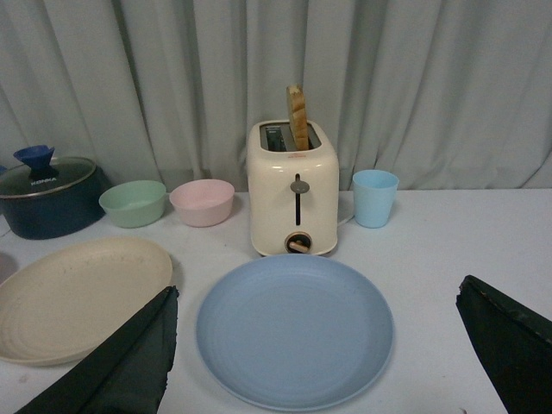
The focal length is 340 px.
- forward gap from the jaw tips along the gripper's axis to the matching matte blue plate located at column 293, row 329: 0.207 metres
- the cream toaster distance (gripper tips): 0.368 metres
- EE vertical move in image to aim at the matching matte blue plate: Down
